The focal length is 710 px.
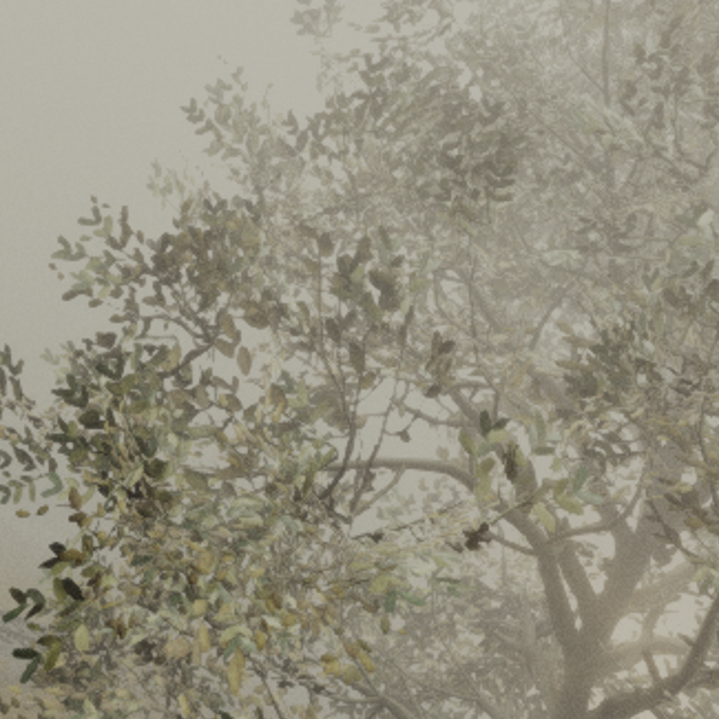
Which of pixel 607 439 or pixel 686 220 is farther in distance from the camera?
pixel 607 439

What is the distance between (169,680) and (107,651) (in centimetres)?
94

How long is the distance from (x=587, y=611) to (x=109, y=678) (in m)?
6.47

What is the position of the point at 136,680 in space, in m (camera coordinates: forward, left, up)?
(10.80, 3.30, -4.49)

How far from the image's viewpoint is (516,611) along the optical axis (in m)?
12.9

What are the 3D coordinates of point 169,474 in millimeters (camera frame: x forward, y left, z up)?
(6243, 1684, -957)

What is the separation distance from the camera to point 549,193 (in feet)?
28.6

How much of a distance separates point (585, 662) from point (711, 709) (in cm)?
293

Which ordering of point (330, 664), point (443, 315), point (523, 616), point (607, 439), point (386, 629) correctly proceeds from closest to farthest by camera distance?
point (330, 664) → point (386, 629) → point (607, 439) → point (443, 315) → point (523, 616)

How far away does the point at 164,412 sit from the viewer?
690 centimetres

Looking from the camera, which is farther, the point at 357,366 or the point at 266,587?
the point at 357,366

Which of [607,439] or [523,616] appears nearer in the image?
[607,439]

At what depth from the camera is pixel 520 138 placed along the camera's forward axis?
22.6ft

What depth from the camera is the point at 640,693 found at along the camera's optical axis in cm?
851

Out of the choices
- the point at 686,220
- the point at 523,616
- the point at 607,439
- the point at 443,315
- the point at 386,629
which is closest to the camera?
the point at 386,629

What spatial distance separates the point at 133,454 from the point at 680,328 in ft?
20.5

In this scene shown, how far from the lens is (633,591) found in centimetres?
1036

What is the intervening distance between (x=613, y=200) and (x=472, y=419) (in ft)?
10.3

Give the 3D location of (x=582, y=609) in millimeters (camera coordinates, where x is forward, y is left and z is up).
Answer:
(10040, -2619, -2922)

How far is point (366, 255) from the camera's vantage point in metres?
7.30

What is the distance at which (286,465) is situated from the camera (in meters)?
6.68

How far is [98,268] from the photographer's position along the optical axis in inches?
260
